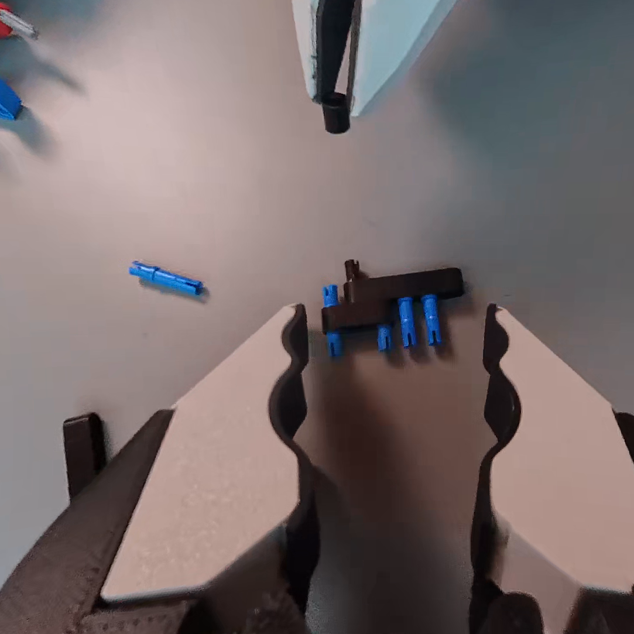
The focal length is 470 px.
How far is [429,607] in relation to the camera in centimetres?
12.6

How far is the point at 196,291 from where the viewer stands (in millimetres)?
170

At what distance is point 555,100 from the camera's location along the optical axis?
17.0 cm

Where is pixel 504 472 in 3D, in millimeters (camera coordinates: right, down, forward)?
(32, 26, 73)

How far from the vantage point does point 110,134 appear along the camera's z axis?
0.20 m

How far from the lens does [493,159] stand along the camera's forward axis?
0.17 metres

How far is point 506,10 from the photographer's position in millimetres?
186

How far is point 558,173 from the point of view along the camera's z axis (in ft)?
0.53

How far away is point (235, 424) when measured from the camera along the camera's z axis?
9.1 cm

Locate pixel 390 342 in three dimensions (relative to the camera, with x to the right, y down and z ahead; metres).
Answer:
(0.026, 0.009, 0.151)

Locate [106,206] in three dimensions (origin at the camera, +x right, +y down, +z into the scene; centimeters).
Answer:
(-7.2, -3.8, 19.0)

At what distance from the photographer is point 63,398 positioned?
169 millimetres
